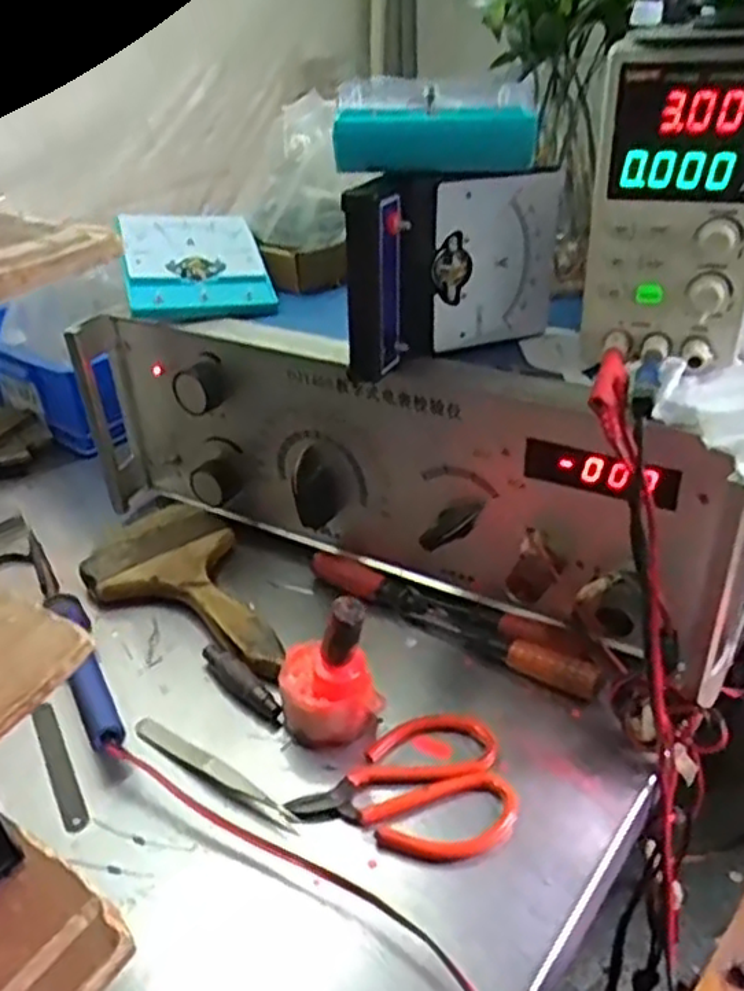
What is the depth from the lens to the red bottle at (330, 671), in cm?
41.1
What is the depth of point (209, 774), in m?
0.398
